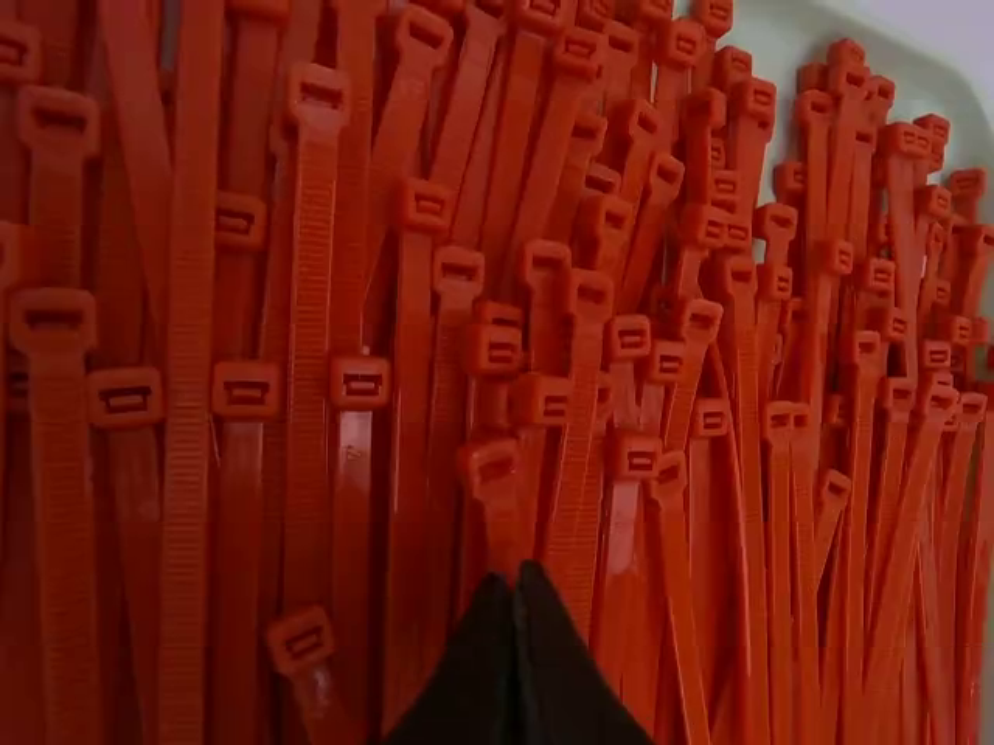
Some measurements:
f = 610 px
Prompt: Give the fingertip-relative position of the strap seen at [56, 120], gripper frame. (Unit: centimeters) A rough figure will do. Don't use digits.
Response: Six centimetres to the left, seven centimetres up and two centimetres forward

